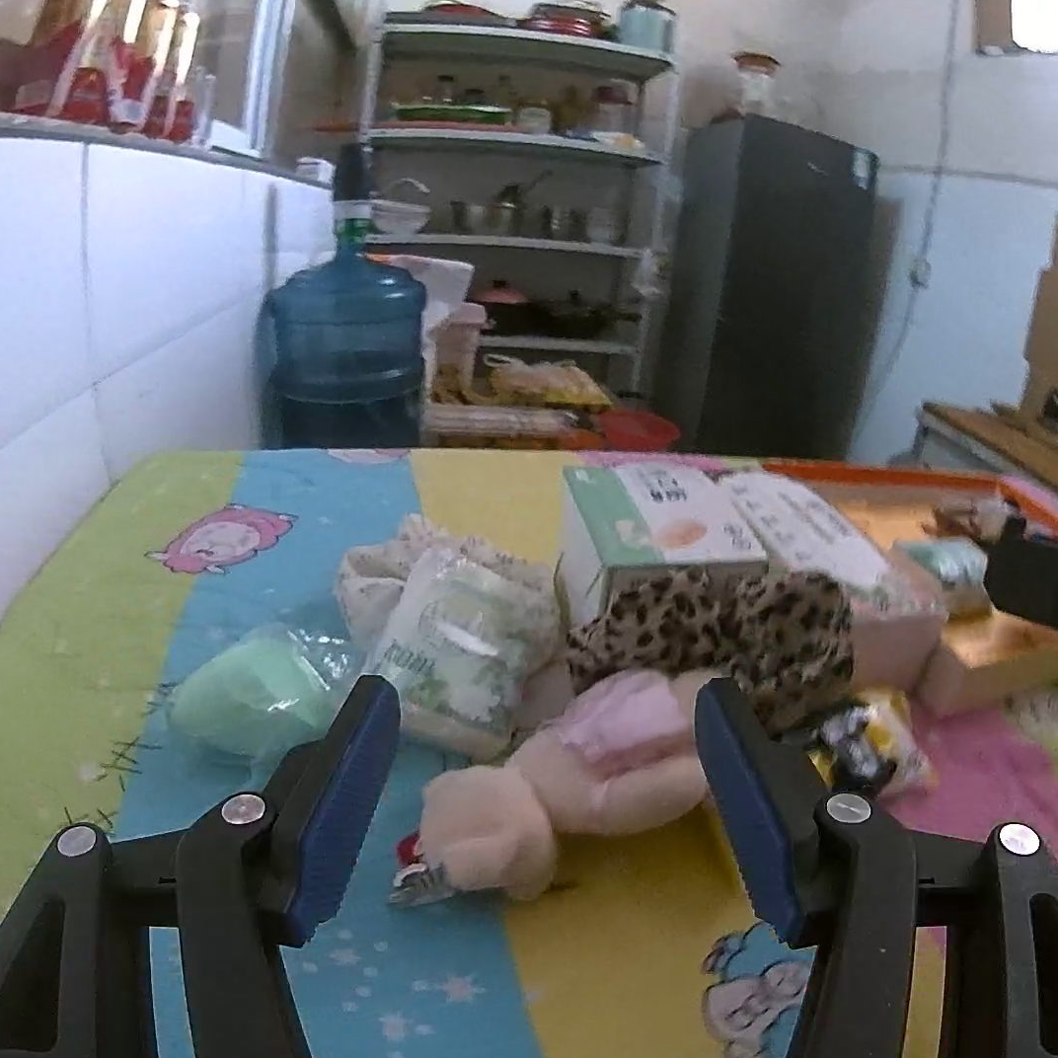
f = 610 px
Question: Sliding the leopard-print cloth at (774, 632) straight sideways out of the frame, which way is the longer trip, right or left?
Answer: left

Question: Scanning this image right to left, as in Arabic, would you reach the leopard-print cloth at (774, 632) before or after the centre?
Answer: before

